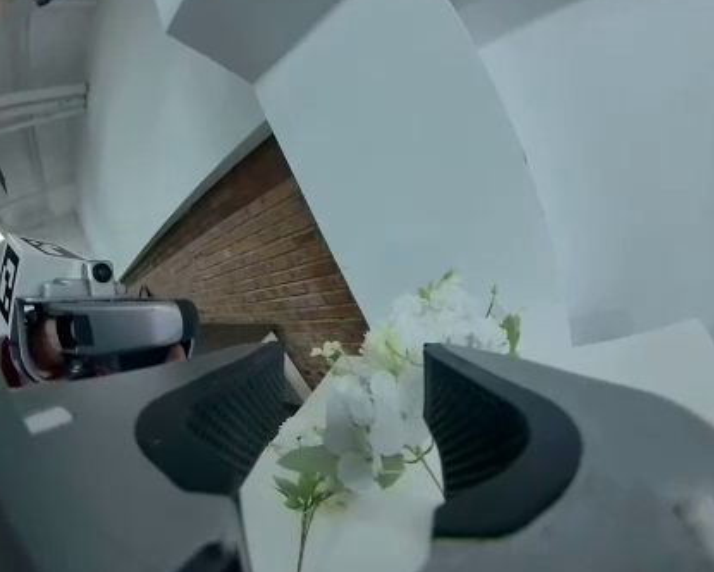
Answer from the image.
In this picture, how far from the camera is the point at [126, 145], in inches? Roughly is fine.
33 in from the camera.
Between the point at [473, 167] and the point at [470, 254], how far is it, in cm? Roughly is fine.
They're about 13 cm apart.
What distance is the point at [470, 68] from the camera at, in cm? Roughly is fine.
I'd estimate 23 cm.
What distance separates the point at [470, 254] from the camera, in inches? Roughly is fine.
I'd estimate 15 in.
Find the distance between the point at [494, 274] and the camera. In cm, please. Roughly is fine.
It's 37 cm away.
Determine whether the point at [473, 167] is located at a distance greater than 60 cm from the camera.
no
